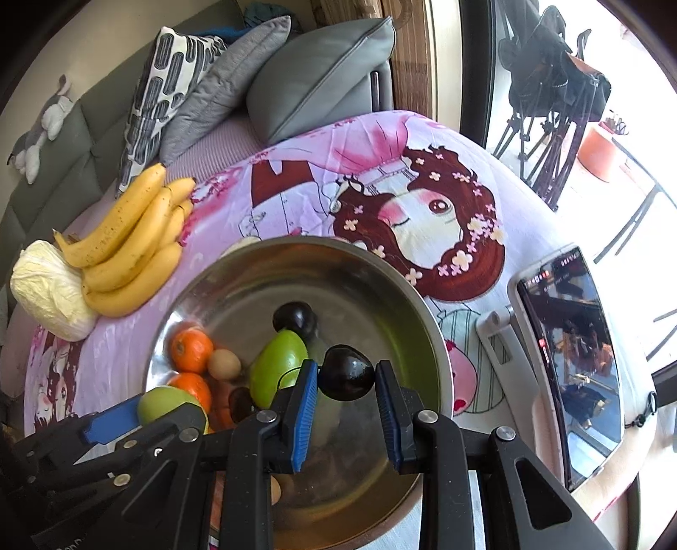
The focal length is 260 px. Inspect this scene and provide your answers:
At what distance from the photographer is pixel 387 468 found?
4.90 inches

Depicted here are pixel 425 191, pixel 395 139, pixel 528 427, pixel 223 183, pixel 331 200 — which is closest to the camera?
pixel 528 427

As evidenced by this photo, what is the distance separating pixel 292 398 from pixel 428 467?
53 millimetres

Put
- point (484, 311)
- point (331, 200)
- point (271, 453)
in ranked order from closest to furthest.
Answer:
point (271, 453)
point (484, 311)
point (331, 200)

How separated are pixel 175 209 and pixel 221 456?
323mm

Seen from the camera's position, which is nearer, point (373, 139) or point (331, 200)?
point (331, 200)

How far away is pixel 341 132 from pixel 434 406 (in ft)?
1.220

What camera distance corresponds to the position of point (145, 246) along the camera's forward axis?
9.26 inches

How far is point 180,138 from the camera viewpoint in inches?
16.55

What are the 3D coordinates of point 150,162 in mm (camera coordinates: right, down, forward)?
(-451, -282, 465)

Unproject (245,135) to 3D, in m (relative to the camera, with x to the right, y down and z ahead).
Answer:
(-0.179, -0.274, 0.433)

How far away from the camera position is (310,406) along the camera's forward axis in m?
0.091

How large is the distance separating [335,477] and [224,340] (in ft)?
0.461

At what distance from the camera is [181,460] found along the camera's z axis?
50mm

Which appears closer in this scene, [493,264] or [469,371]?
[469,371]

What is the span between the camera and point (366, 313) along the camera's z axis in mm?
186

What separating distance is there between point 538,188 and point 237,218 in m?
1.055

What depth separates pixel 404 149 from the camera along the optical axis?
0.949 feet

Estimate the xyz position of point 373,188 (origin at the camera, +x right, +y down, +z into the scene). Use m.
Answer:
(0.036, -0.091, 0.261)

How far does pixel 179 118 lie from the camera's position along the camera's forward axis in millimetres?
401

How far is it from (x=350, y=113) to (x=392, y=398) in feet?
1.546

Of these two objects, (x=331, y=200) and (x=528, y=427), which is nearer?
(x=528, y=427)

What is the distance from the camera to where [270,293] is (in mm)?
216
